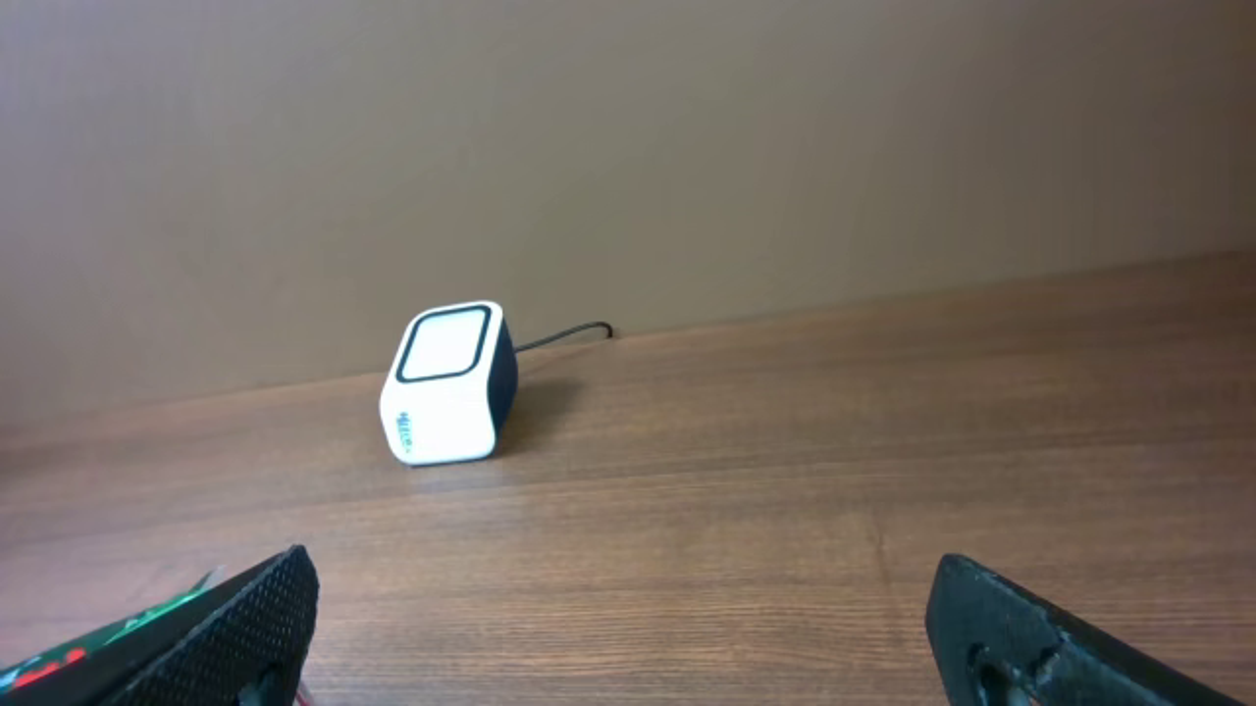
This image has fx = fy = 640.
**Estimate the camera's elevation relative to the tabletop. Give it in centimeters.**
25.9 centimetres

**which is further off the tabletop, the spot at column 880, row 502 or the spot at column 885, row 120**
The spot at column 885, row 120

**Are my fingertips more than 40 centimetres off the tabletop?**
No

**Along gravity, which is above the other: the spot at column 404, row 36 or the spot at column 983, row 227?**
The spot at column 404, row 36

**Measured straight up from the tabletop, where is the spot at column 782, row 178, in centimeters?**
13.0 centimetres

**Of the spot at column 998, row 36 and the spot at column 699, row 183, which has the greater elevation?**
The spot at column 998, row 36

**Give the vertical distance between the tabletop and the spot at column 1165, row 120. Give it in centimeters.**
12.3 centimetres

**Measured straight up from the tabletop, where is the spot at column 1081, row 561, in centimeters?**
0.0 centimetres

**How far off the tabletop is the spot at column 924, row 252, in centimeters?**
4.1 centimetres

